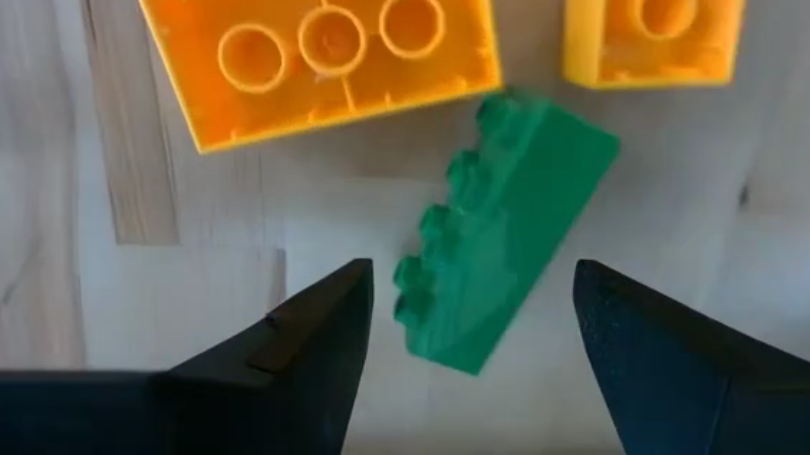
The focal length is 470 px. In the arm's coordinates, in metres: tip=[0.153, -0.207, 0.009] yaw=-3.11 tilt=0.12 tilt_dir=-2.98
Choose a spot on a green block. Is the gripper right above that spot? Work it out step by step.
Green block: pixel (501, 233)
Going straight down, the gripper lands at: (482, 283)
Gap right in the picture ≈ 0.003 m
Gap up in the picture ≈ 0.014 m
Picture right, in the arm's axes = (cos(yaw), sin(yaw)) = (cos(-3.11), sin(-3.11)) = (-1.000, -0.032)
Picture up, in the arm's axes = (-sin(yaw), cos(yaw)) = (0.032, -1.000)
Move = gap right × picture right + gap up × picture up = 0.003 × (-1.000, -0.032) + 0.014 × (0.032, -1.000) = (-0.003, -0.014) m
New position = tip + move = (0.153, -0.207) + (-0.003, -0.014) = (0.150, -0.221) m
Length of the move = √((-0.003)² + (-0.014)²) = 0.014 m
Lined up (within 0.02 m)? 0.014 < 0.02, so yes
